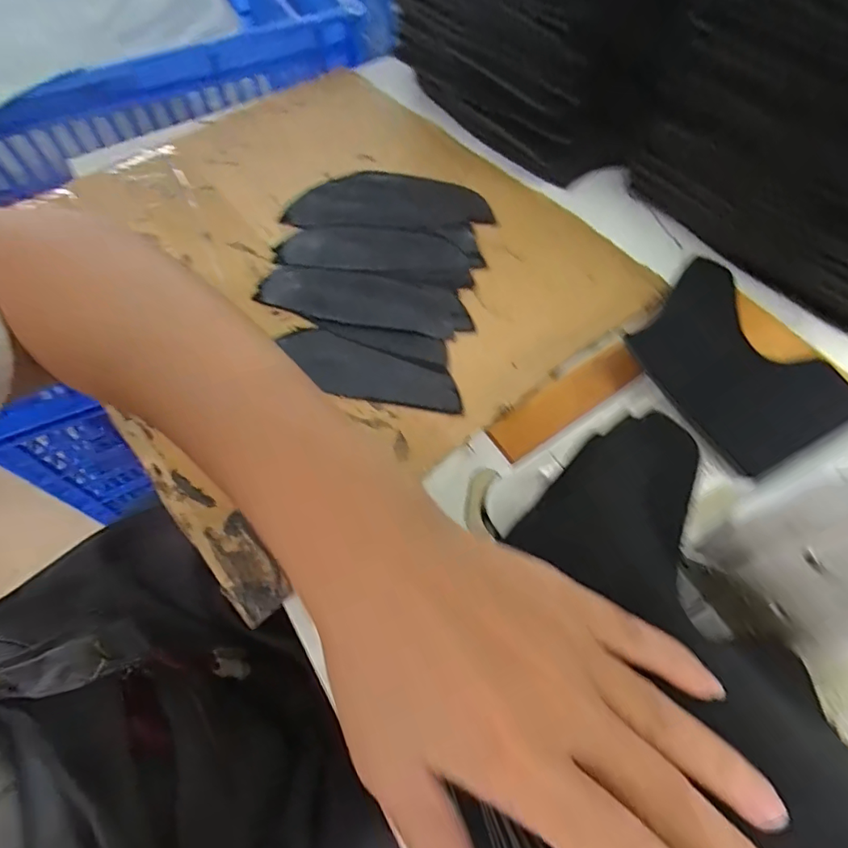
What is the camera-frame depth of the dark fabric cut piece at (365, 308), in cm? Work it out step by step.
Opposite edges: (259, 286), (471, 320)
Real size parallel to the image plane ≈ 15.0 cm
Size in the image = √((471 − 259)² + (320 − 286)²) = 215 px
Focal length ≈ 510 px
Distance from the camera = focal length × real size ÷ size in the image = 510 × 15.0 ÷ 215 = 35.6 cm
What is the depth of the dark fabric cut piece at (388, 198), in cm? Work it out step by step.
Opposite edges: (282, 214), (495, 221)
Real size parallel to the image plane ≈ 16.5 cm
Size in the image = √((495 − 282)² + (221 − 214)²) = 213 px
Distance from the camera = focal length × real size ÷ size in the image = 510 × 16.5 ÷ 213 = 39.5 cm
